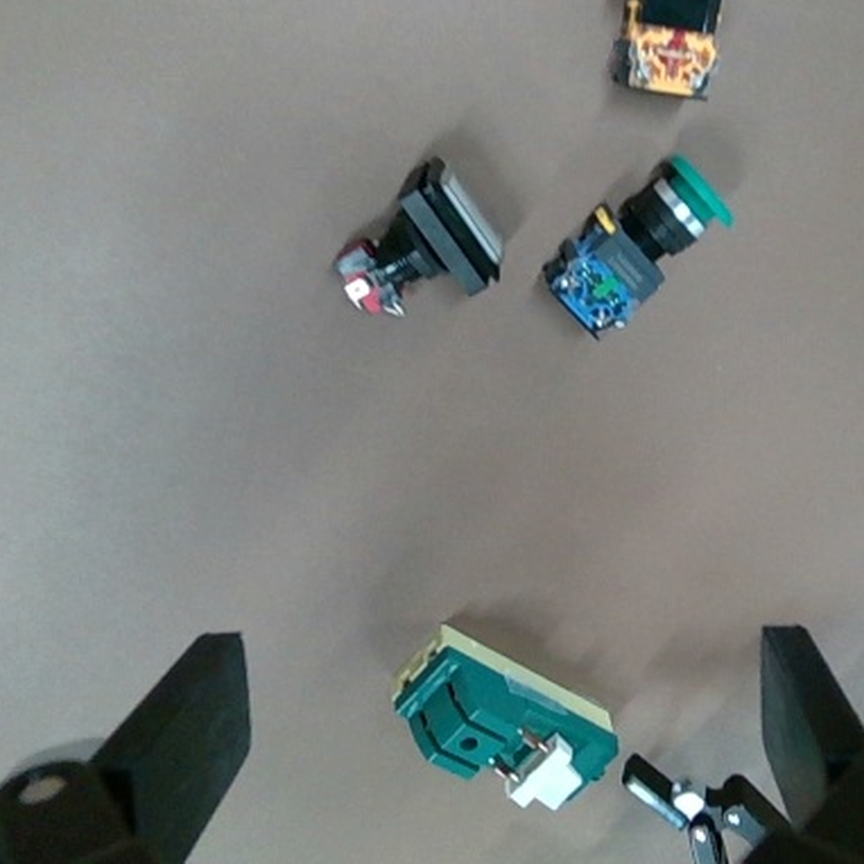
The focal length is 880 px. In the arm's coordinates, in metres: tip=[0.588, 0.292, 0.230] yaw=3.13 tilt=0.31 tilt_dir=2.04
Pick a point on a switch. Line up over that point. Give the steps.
Switch: at (507, 722)
Spot straight below the gripper: (456, 283)
Gap right in the image ≈ 0.013 m
Gap up in the image ≈ -0.224 m
Image right, in the arm's axes = (cos(yaw), sin(yaw)) = (cos(3.13), sin(3.13)) = (-1.000, 0.012)
Image up, in the arm's axes = (-sin(yaw), cos(yaw)) = (-0.012, -1.000)
Move = gap right · image right + gap up · image up = 0.013 · (-1.000, 0.012) + (-0.224) · (-0.012, -1.000) = (-0.010, 0.224) m
Goal = tip + move = (0.588, 0.292) + (-0.010, 0.224) = (0.578, 0.516) m
Length of the move = √((-0.010)² + 0.224²) = 0.224 m
Lined up already (within 0.02 m)? 0.224 ≥ 0.02, so no
